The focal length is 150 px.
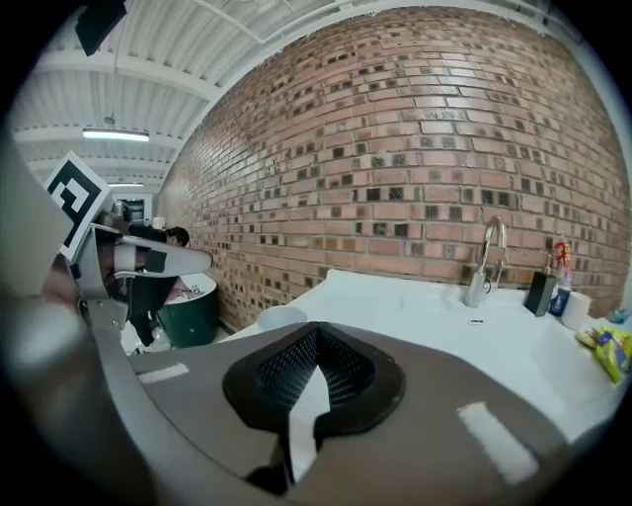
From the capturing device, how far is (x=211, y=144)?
42.35 inches

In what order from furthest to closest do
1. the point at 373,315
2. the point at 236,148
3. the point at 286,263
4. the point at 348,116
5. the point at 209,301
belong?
the point at 209,301 > the point at 236,148 > the point at 286,263 > the point at 348,116 > the point at 373,315

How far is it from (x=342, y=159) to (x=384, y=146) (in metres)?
0.165

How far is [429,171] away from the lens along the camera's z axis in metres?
0.382

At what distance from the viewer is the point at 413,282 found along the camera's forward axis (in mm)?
446

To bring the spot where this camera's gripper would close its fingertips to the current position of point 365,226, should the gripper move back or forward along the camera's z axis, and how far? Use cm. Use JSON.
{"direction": "forward", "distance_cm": 40.7}

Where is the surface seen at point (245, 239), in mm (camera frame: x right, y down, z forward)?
(-452, -63, 871)

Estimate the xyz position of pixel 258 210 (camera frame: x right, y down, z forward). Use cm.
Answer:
(-33.4, -22.2, 78.4)

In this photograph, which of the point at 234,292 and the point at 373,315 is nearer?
the point at 373,315

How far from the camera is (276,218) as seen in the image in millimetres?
722

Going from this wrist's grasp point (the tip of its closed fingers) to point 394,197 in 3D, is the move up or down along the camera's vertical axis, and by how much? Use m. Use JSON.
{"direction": "up", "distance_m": 0.229}

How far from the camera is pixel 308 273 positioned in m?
0.661

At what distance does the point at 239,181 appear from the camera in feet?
2.804

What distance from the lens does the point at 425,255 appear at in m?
0.425

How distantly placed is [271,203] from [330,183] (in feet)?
1.104

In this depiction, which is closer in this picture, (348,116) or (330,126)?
(348,116)

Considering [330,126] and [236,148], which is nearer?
[330,126]

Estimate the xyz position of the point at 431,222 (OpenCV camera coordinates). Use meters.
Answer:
(0.361, -0.086, 0.405)

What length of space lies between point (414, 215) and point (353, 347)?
0.490 metres

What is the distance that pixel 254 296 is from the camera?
0.902 m

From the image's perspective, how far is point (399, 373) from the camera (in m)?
0.048

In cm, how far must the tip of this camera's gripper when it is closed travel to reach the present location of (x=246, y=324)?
118.6

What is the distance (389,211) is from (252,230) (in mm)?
725

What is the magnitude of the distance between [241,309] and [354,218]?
1.035 metres

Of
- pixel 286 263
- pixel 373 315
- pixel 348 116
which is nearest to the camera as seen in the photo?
pixel 373 315

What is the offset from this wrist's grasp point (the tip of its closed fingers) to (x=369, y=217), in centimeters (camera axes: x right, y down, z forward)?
(19.0, -16.5, 39.6)

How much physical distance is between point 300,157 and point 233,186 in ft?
1.881
